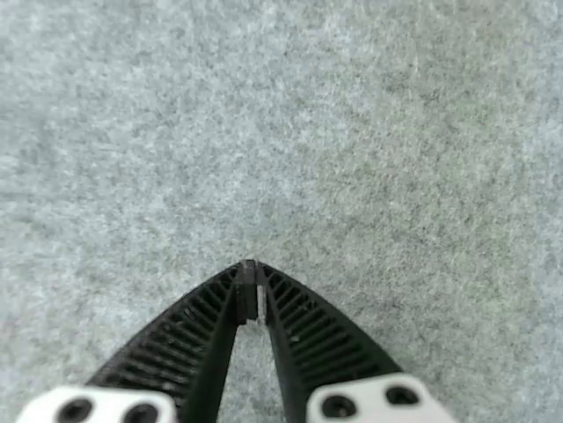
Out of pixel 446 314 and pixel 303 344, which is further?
pixel 446 314

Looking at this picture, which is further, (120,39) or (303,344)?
(120,39)

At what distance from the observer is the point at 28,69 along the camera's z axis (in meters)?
0.11

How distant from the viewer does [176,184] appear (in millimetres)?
115

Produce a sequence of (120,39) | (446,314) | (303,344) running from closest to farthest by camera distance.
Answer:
(303,344), (120,39), (446,314)

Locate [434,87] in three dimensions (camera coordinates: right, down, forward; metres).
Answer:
(0.050, -0.036, 0.124)

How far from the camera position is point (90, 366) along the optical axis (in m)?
0.12

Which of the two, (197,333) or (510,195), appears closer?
(197,333)

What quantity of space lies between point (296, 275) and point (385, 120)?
55 mm

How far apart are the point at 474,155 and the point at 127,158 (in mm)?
107

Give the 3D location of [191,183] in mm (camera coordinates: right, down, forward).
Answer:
(-23, -6, 116)

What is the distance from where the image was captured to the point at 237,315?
4.49 inches

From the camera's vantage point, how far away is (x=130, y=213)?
114mm

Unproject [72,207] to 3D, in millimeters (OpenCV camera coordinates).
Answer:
(-55, 1, 112)

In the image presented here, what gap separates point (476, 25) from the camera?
12.4cm

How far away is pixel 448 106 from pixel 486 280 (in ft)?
0.19

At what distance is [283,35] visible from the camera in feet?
0.38

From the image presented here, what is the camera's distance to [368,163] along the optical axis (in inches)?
4.85

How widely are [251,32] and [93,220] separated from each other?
0.229ft

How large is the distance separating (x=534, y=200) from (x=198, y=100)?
0.11 meters

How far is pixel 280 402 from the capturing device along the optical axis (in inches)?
5.01

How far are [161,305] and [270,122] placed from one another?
0.06 m

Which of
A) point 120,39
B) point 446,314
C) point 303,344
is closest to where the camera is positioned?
point 303,344
